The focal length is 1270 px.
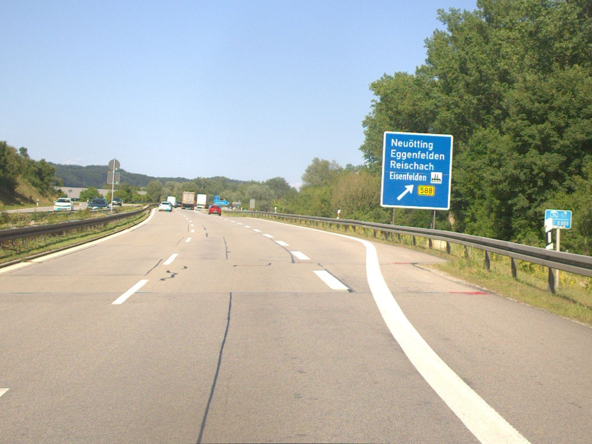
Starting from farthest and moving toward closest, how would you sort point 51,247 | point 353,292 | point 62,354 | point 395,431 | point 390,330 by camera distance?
point 51,247 → point 353,292 → point 390,330 → point 62,354 → point 395,431

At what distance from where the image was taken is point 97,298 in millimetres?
19866

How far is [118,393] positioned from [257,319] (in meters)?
6.73

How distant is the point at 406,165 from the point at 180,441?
56.0 m

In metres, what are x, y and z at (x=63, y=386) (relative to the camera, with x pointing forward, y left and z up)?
(10.67, 1.96, -1.38)

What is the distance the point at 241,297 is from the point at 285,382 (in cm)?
928

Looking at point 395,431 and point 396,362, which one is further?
point 396,362

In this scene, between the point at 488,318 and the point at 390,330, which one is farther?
the point at 488,318

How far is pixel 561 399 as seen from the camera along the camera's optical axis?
994cm

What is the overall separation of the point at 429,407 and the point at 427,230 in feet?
117

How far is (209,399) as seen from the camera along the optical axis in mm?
10006

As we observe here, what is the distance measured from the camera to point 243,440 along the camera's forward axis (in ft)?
26.9

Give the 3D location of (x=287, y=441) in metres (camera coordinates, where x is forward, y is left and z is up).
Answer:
(8.18, 0.05, -1.41)

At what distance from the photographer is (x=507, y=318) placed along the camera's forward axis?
17.0 meters

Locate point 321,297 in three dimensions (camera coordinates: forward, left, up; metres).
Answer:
(20.32, -0.41, -1.20)

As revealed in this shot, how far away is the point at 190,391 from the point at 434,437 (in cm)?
257

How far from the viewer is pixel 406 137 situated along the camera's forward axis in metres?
63.9

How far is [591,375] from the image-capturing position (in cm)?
1132

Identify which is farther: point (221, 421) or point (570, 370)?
point (570, 370)

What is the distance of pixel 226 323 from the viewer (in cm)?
1616

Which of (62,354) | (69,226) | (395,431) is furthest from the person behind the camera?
(69,226)

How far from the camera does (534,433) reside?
8.50 meters

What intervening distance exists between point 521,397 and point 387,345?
147 inches
